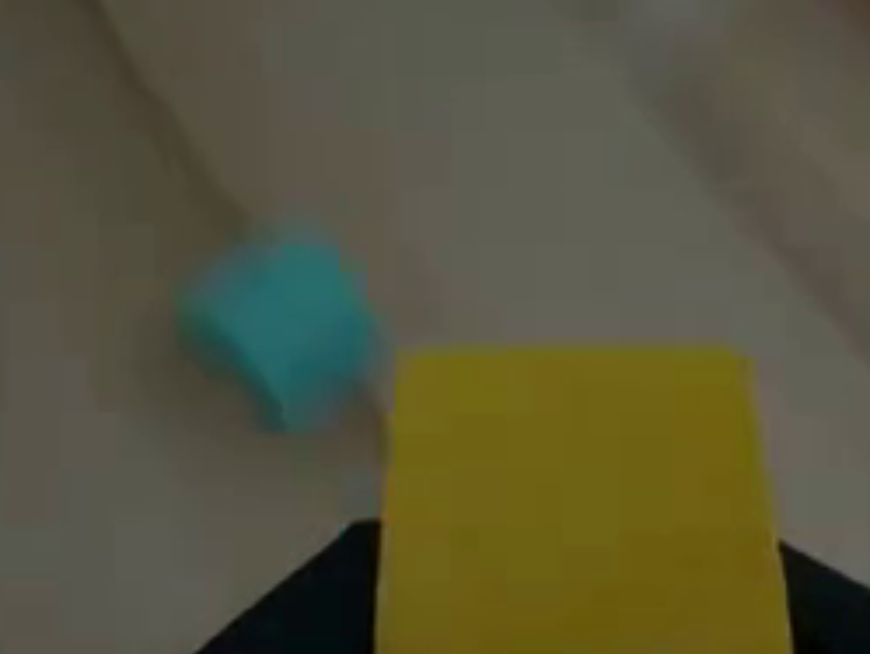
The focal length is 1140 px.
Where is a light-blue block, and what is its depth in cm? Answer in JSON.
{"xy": [277, 320], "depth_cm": 22.6}
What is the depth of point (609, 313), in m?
0.26
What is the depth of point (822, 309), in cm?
27.7
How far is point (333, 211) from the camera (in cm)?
26.3
